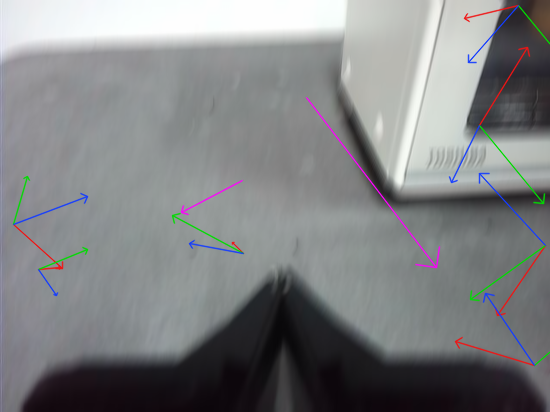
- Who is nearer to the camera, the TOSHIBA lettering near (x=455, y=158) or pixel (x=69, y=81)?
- the TOSHIBA lettering near (x=455, y=158)
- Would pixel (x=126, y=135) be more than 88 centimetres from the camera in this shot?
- no
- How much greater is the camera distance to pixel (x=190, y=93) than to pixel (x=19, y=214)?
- 19.2 centimetres
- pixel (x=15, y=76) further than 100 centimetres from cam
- no
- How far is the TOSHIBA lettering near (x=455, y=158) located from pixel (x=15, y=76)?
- 59.9 centimetres
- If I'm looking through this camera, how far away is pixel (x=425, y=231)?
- 29.1 centimetres
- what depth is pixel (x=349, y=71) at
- 39.5 centimetres
